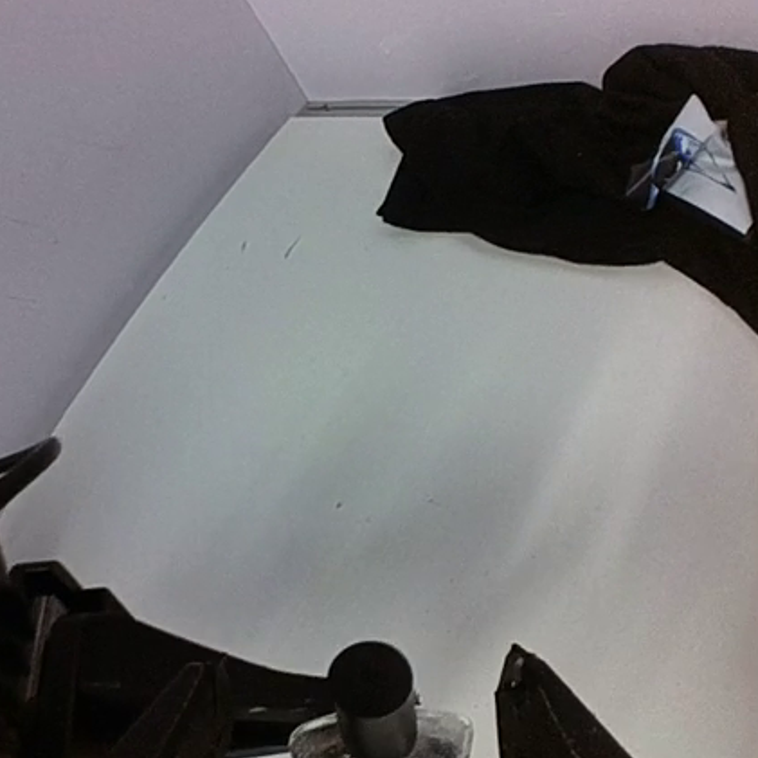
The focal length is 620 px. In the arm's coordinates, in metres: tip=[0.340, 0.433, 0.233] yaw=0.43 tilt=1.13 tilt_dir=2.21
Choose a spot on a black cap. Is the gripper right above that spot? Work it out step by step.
Black cap: at (369, 676)
Where the gripper would land: (385, 683)
Error right in the picture: about -0.002 m
Error up in the picture: about 0.002 m
Picture right, in the arm's axes = (cos(yaw), sin(yaw)) = (cos(0.43), sin(0.43)) = (0.909, 0.417)
Picture up, in the arm's axes = (-sin(yaw), cos(yaw)) = (-0.417, 0.909)
Move = error right * picture right + error up * picture up = -0.002 * (0.909, 0.417) + 0.002 * (-0.417, 0.909) = (-0.003, 0.001) m
Goal = tip + move = (0.340, 0.433) + (-0.003, 0.001) = (0.337, 0.434) m
Distance to move = sqrt((-0.003)^2 + 0.001^2) = 0.003 m
Lined up (within 0.02 m)? 0.003 < 0.02, so yes
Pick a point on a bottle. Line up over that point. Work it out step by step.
Bottle: at (377, 735)
Where the gripper would land: (385, 683)
Error right in the picture: about -0.006 m
Error up in the picture: about -0.008 m
Picture right, in the arm's axes = (cos(yaw), sin(yaw)) = (cos(0.43), sin(0.43)) = (0.909, 0.417)
Picture up, in the arm's axes = (-sin(yaw), cos(yaw)) = (-0.417, 0.909)
Move = error right * picture right + error up * picture up = -0.006 * (0.909, 0.417) + (-0.008) * (-0.417, 0.909) = (-0.002, -0.010) m
Goal = tip + move = (0.340, 0.433) + (-0.002, -0.010) = (0.338, 0.423) m
Distance to move = sqrt((-0.002)^2 + (-0.010)^2) = 0.010 m
Lined up already (within 0.02 m)? 0.010 < 0.02, so yes
